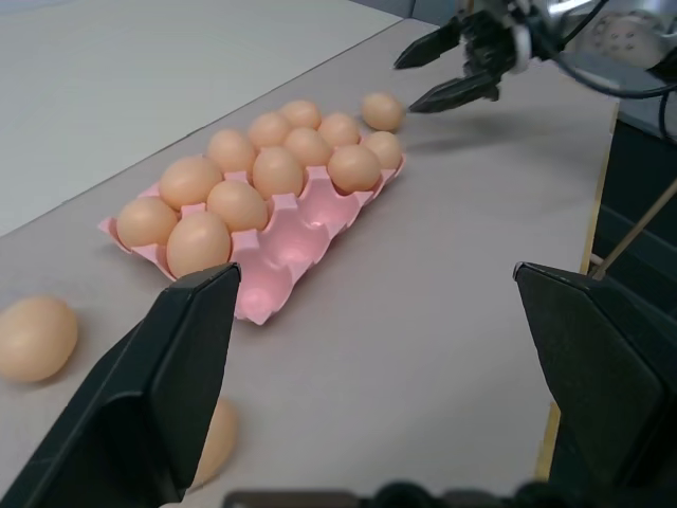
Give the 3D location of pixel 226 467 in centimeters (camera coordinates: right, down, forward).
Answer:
(-5.5, 10.5, 20.5)

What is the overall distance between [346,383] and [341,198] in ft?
0.49

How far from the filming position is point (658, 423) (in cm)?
6.0

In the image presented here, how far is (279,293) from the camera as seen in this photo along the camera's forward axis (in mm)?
264

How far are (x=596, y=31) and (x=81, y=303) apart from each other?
450 mm

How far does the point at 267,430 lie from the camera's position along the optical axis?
0.22 metres

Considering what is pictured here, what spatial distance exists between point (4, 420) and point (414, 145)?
39.7cm

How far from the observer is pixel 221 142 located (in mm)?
325

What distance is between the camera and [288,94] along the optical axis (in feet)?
1.61

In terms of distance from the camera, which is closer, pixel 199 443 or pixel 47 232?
pixel 199 443

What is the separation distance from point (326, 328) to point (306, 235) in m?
0.07

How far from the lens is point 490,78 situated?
1.265ft

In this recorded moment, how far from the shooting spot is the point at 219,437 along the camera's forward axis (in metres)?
0.19

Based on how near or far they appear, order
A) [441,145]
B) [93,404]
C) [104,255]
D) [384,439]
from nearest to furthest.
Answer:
[93,404] → [384,439] → [104,255] → [441,145]

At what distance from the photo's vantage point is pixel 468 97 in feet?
1.30

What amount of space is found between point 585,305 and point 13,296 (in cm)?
30.9

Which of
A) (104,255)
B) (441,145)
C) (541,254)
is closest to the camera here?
(104,255)

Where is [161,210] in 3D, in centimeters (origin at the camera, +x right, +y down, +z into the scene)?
(-11.7, -3.0, 27.3)

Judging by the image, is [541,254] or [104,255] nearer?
[104,255]

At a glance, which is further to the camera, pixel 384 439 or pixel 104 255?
pixel 104 255

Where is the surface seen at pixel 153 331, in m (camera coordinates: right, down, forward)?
(-0.030, 0.012, 0.068)

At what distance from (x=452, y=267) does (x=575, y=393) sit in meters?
0.25

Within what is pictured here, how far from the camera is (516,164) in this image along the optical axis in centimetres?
43.9
